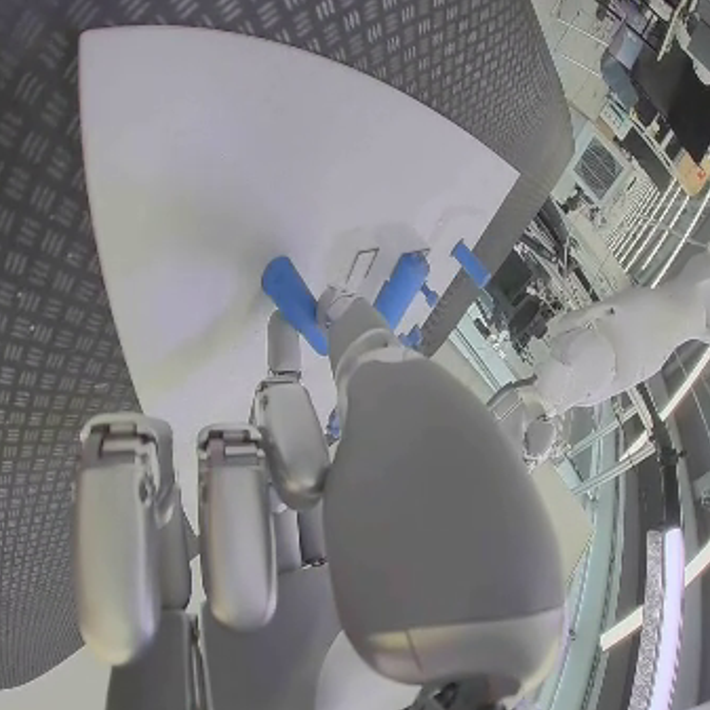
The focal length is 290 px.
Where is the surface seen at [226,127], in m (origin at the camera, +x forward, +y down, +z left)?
(0.073, -0.057, 0.039)

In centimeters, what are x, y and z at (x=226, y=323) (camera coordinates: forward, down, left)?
(12.8, -1.3, 6.2)

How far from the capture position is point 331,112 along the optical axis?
0.096m

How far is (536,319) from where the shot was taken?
164.8cm

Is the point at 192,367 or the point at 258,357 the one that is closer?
the point at 192,367

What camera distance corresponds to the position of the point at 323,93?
0.088 metres

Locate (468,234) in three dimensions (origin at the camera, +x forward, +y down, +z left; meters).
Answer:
(0.301, -0.111, -0.129)

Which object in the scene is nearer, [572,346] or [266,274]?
[266,274]

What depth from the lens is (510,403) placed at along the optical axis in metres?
0.359

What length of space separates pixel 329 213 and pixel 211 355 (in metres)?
0.081

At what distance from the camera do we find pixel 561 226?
2.047ft

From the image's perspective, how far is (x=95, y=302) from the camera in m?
0.073

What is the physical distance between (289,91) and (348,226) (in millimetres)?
74

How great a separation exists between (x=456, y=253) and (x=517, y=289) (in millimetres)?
1702

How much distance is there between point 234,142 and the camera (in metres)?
0.078

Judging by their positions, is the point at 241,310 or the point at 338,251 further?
the point at 338,251

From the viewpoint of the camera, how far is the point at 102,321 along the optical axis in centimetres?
7.8

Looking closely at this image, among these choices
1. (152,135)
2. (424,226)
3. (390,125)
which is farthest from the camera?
(424,226)

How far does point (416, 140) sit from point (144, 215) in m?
0.133

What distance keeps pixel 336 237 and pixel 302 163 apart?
47 mm

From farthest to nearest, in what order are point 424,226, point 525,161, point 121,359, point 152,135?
1. point 525,161
2. point 424,226
3. point 121,359
4. point 152,135

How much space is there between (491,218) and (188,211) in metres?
0.348

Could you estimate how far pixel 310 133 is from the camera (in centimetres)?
9.6
